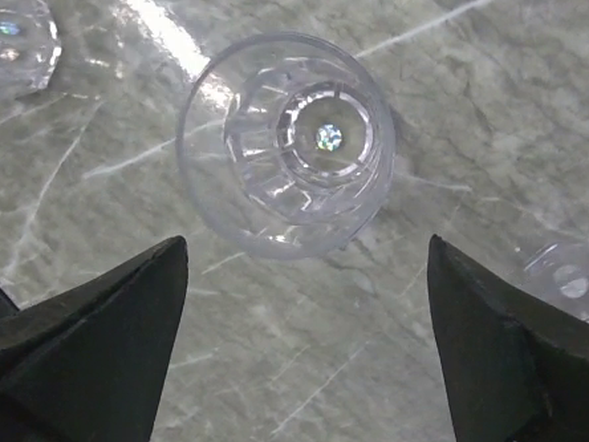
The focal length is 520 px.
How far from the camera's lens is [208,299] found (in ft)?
1.04

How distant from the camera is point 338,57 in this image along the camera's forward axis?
26.2cm

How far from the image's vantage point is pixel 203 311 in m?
0.32

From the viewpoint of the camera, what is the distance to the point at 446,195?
10.39 inches

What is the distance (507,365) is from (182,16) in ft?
0.85

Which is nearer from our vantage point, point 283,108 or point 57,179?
point 283,108

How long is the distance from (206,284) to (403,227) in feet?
0.40

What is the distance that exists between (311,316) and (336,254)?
0.130ft

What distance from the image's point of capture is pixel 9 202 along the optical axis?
0.34 metres

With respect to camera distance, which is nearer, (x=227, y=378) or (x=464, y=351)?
(x=464, y=351)

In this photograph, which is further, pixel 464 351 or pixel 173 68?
pixel 173 68

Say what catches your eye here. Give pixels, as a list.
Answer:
- glass (288, 142)

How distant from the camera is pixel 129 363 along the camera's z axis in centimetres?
10.8

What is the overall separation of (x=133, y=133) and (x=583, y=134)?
24.1cm

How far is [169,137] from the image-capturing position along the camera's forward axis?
29.9cm

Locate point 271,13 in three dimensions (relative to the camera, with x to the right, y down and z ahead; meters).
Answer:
(-0.012, -0.109, 0.268)

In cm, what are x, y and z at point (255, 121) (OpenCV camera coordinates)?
(-2.1, -5.4, 28.2)

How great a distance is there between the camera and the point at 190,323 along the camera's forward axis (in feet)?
1.06
